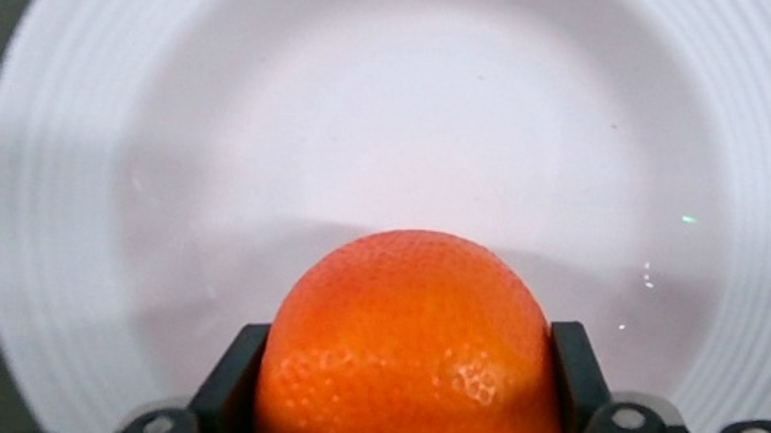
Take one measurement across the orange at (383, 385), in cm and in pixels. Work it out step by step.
True size ≈ 5.6 cm
Opposite edges: (259, 385), (554, 385)
Apparent size = 554 − 259 = 295 px
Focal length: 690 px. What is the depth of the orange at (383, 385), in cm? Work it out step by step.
Depth = focal length × true size ÷ apparent size = 690 × 5.6 ÷ 295 = 13.1 cm
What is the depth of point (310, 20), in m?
0.18
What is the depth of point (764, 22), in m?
0.17
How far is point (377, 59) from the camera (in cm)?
19.0
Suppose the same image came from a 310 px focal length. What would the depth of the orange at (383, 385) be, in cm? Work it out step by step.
Depth = focal length × true size ÷ apparent size = 310 × 5.6 ÷ 295 = 5.9 cm
